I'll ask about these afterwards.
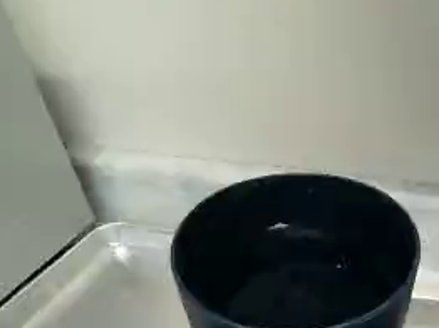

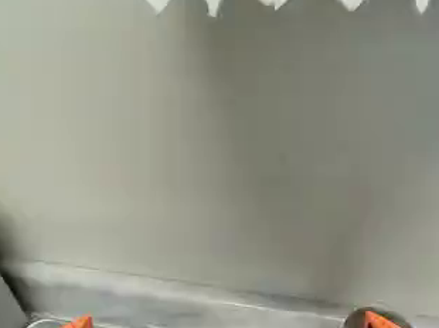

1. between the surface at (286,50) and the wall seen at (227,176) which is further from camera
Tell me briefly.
The wall seen at (227,176) sits farther back.
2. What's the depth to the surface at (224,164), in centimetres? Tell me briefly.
It's about 37.7 centimeters away.
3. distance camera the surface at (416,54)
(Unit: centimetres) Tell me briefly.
Depth: 29.4 centimeters.
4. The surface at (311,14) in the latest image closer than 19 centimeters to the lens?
Nope
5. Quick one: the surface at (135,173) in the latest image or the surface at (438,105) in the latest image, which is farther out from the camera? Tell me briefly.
The surface at (135,173) in the latest image.
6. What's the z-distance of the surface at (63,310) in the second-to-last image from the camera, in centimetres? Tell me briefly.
I'd say 44.6 centimeters.
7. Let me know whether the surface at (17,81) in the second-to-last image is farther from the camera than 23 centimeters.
Yep
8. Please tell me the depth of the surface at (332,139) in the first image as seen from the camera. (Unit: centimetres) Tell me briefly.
Maybe 42.6 centimeters.
